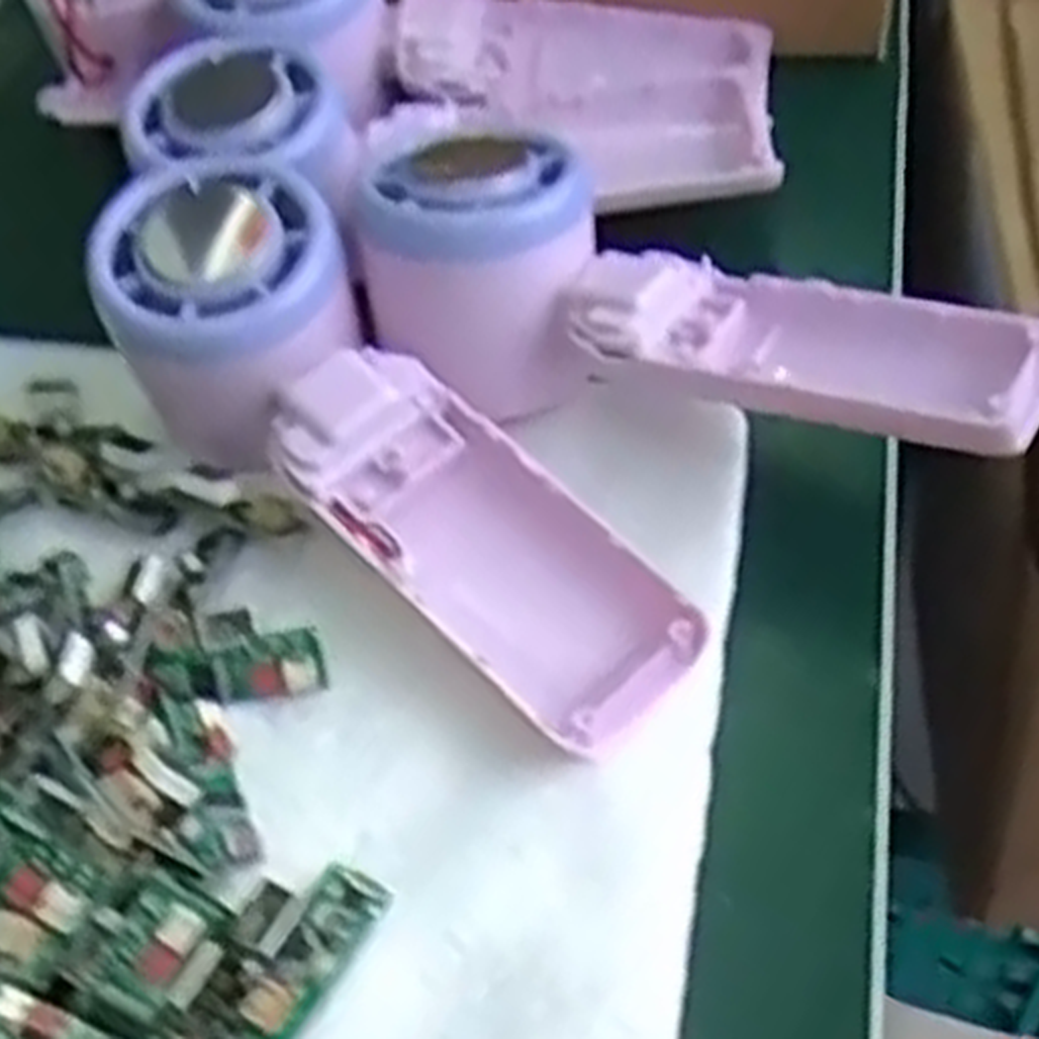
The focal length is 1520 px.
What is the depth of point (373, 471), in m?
0.327
